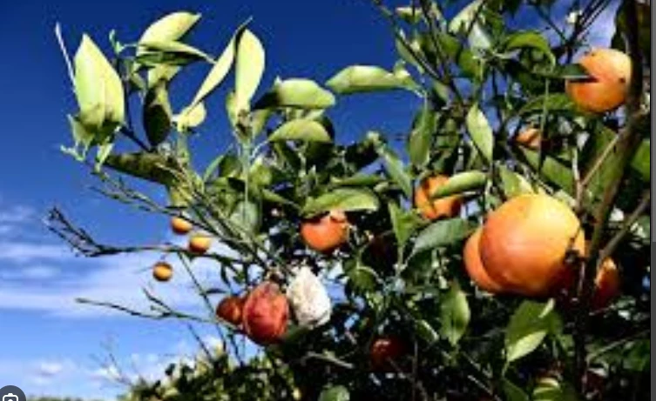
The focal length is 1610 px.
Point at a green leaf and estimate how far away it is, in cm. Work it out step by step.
Pixel: (98, 90)
Endpoints: (85, 35), (107, 135)
Size in pixels = √((107 - 85)² + (135 - 35)²) = 102 px
Real size ≈ 8.9 cm
Depth = focal length × real size / size in pixels = 1610 × 8.9 / 102 = 140.5 cm
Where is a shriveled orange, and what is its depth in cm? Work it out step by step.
Pixel: (530, 243)
Endpoints: (498, 283), (563, 203)
Size in pixels = √((563 - 498)² + (283 - 203)²) = 103 px
Real size ≈ 7.8 cm
Depth = focal length × real size / size in pixels = 1610 × 7.8 / 103 = 121.9 cm
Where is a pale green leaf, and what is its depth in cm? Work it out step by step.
Pixel: (300, 131)
Endpoints: (271, 134), (328, 132)
Size in pixels = √((328 - 271)² + (134 - 132)²) = 57 px
Real size ≈ 6.0 cm
Depth = focal length × real size / size in pixels = 1610 × 6.0 / 57 = 169.5 cm
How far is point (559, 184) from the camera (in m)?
1.469
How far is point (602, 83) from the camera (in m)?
1.434
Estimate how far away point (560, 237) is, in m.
1.211
